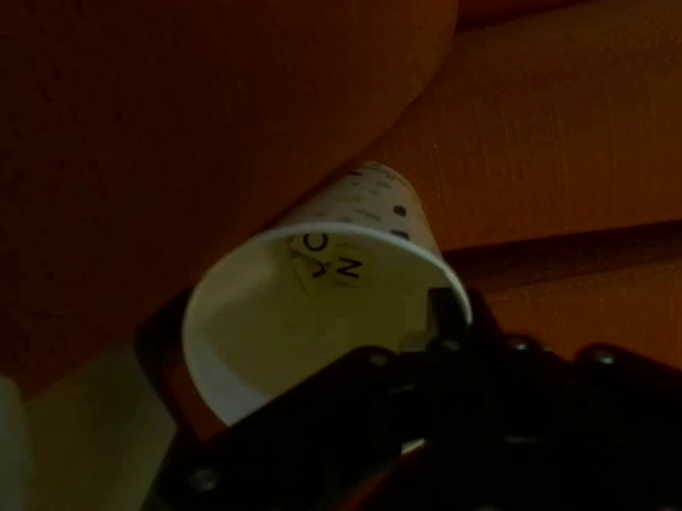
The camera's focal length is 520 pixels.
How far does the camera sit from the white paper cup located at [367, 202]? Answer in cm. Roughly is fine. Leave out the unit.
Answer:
17
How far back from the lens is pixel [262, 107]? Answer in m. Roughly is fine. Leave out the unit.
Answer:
0.12
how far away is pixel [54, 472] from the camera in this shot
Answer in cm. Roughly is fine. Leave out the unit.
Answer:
28
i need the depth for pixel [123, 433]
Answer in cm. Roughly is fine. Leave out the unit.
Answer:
33
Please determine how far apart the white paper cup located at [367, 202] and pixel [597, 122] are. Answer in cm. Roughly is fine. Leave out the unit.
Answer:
12
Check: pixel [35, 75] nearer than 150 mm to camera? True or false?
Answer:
true
